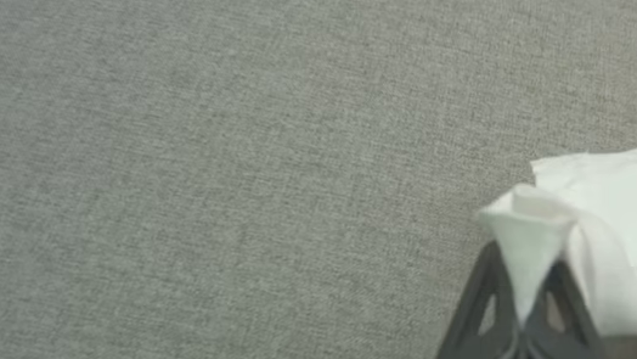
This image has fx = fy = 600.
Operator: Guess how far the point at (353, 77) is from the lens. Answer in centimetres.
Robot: Approximately 21.4cm.
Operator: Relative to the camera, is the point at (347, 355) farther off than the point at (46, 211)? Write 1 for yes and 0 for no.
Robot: 0
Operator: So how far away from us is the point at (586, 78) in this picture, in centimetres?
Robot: The camera is 20.8cm from the point at (586, 78).
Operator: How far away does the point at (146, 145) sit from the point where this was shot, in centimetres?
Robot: Approximately 20.4cm.
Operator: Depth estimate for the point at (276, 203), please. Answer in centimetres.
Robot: Somewhere near 19.0cm.
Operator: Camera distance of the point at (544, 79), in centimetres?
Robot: Approximately 20.9cm.
